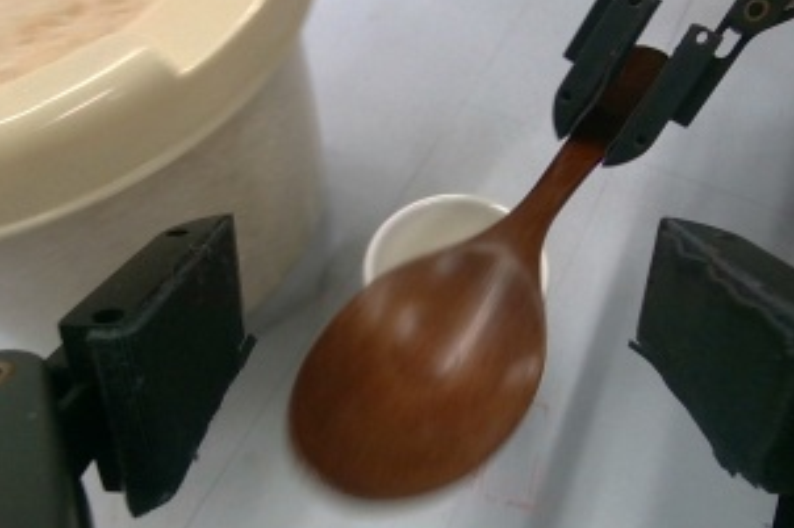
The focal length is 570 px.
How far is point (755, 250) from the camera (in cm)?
9.0
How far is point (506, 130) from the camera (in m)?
0.317
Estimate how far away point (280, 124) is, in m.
0.197
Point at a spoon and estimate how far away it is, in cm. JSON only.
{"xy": [419, 376], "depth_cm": 11.2}
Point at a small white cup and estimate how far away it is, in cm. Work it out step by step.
Location: (440, 219)
Edge pixels: (365, 254), (485, 199)
Apparent size = √((485 - 365)² + (254 - 199)²) = 132 px
Physical size ≈ 4.8 cm
Depth = focal length × physical size / apparent size = 570 × 4.8 / 132 = 20.7 cm
